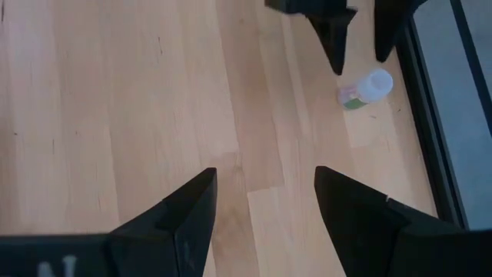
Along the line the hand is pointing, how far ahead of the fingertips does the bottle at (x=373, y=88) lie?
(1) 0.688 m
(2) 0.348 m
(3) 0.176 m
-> 3
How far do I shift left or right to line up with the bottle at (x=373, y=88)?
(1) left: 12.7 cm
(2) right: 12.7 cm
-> 2
